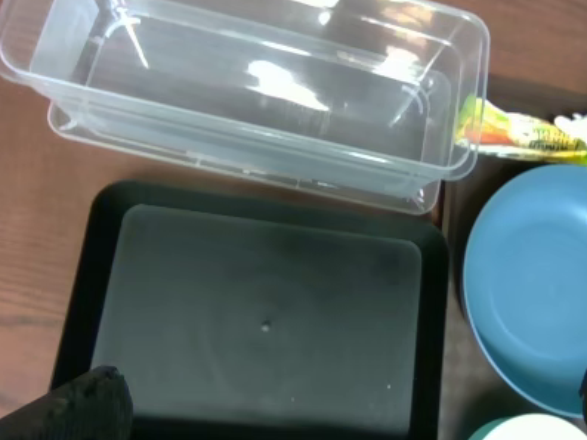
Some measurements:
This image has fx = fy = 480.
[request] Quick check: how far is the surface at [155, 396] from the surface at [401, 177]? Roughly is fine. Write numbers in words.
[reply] Twenty-five centimetres.
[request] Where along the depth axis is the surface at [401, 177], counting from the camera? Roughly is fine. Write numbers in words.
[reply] Thirty-five centimetres.
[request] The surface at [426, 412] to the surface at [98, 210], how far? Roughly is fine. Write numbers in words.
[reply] Thirty centimetres.
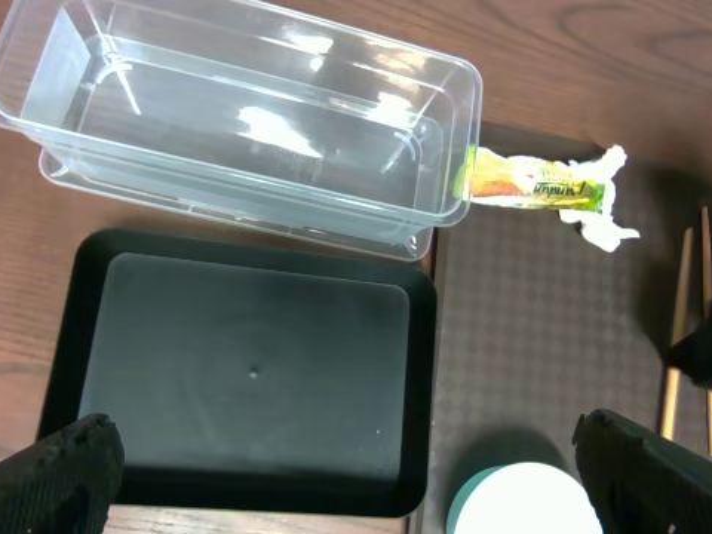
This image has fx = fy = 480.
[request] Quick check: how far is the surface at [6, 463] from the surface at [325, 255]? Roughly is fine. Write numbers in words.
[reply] Thirty-three centimetres.
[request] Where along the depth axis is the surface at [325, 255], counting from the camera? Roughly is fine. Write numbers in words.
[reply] Forty centimetres.
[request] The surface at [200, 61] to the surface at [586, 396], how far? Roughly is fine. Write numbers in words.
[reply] Forty-five centimetres.
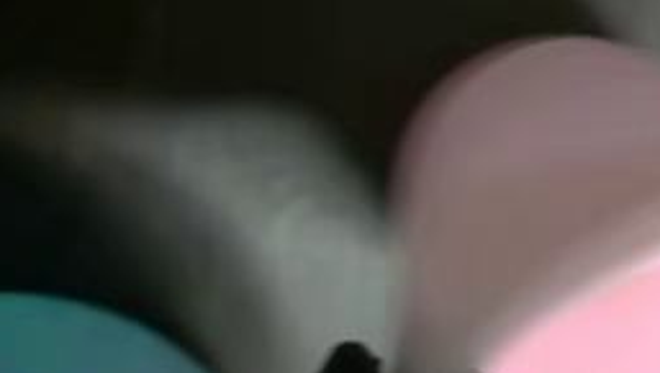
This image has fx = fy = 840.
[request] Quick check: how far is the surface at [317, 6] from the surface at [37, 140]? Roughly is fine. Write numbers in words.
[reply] Five centimetres.
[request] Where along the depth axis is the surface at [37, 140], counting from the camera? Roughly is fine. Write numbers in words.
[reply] Fourteen centimetres.
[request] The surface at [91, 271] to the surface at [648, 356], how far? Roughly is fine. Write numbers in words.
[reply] Nine centimetres.
